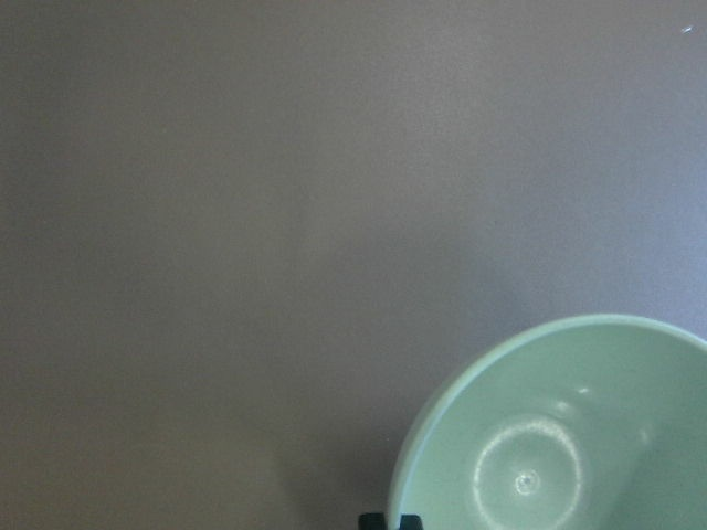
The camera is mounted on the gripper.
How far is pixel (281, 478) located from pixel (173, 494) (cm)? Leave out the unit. 4
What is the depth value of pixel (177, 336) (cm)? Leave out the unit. 20
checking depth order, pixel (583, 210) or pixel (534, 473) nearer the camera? pixel (534, 473)
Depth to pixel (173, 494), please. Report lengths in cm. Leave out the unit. 19
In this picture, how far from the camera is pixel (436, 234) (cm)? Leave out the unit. 24
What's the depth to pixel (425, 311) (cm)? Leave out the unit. 23
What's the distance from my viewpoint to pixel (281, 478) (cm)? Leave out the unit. 20
